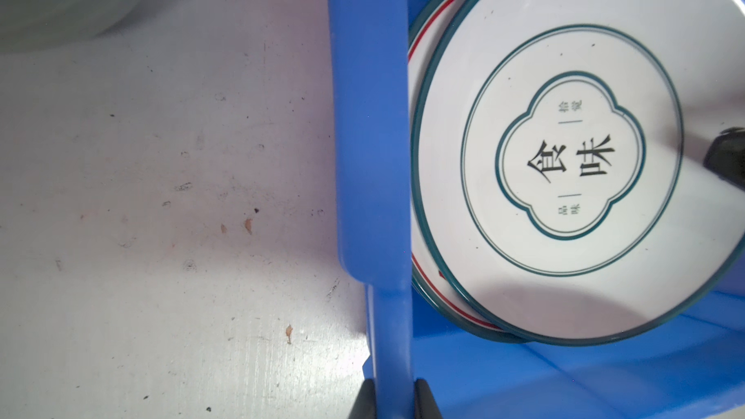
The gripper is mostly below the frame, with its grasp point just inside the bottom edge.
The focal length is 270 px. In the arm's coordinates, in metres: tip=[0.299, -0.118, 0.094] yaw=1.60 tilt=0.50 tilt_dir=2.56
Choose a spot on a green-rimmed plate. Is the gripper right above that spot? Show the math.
Green-rimmed plate: at (572, 169)
Where the gripper would land: (390, 400)
Gap right in the picture ≈ 0.124 m
Gap up in the picture ≈ 0.084 m
Picture right, in the arm's axes = (cos(yaw), sin(yaw)) = (cos(1.60), sin(1.60)) = (-0.029, 1.000)
Picture up, in the arm's axes = (-sin(yaw), cos(yaw)) = (-1.000, -0.029)
Move = gap right * picture right + gap up * picture up = 0.124 * (-0.029, 1.000) + 0.084 * (-1.000, -0.029) = (-0.088, 0.122) m
Goal = tip + move = (0.299, -0.118) + (-0.088, 0.122) = (0.211, 0.004) m
Distance to move = sqrt((-0.088)^2 + 0.122^2) = 0.150 m
Lined up (within 0.02 m)? 0.150 >= 0.02, so no
